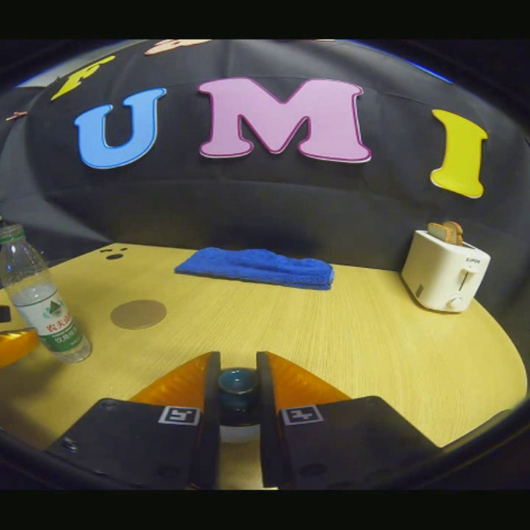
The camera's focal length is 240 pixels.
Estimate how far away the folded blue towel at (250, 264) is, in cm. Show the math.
Physical size ≈ 39.4 cm
Opposite edges: (189, 257), (334, 275)
Apparent size = √((334 − 189)² + (275 − 257)²) = 146 px
Depth = focal length × physical size ÷ apparent size = 240 × 39.4 ÷ 146 = 64.8 cm
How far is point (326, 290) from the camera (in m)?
0.51
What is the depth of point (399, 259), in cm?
56.8
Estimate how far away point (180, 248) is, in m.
0.74
